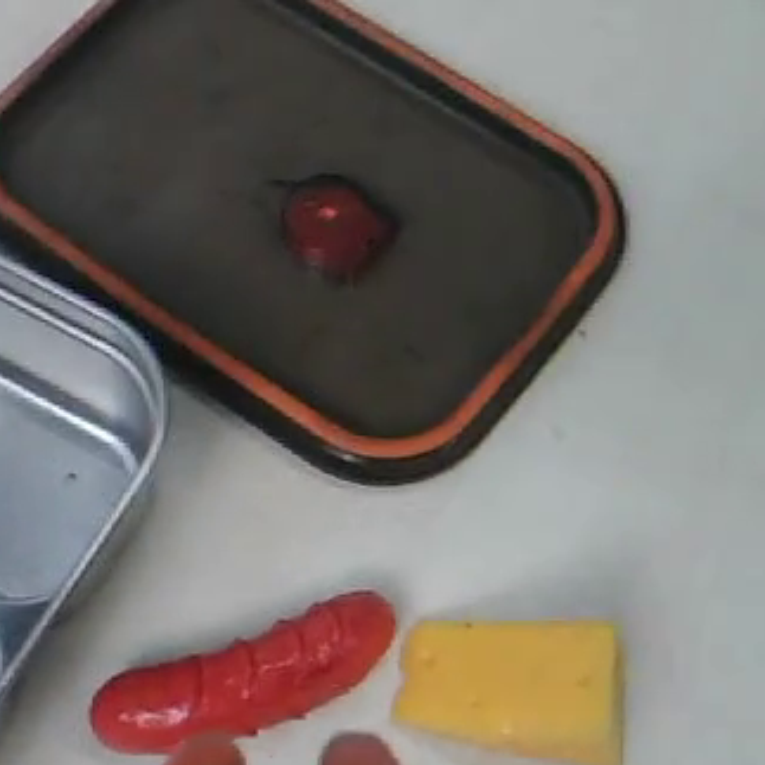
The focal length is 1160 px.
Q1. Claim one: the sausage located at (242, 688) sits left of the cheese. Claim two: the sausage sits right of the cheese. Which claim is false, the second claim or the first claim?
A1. the second claim

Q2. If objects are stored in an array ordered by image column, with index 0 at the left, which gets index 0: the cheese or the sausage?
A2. the sausage

